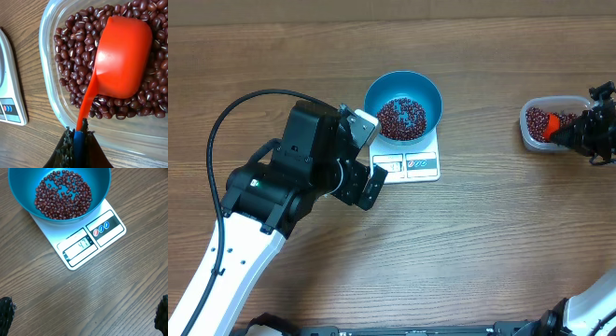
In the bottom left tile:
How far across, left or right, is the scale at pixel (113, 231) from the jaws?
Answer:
For the scale at pixel (113, 231): 5.4 centimetres right.
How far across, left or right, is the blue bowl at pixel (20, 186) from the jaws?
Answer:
For the blue bowl at pixel (20, 186): 11.7 centimetres left.
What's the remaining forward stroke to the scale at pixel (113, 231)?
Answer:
24.2 centimetres forward.
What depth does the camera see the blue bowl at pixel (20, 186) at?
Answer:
Estimated at 26.1 centimetres.
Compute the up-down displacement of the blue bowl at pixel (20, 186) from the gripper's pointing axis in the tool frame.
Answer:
A correction of 5.9 centimetres up.
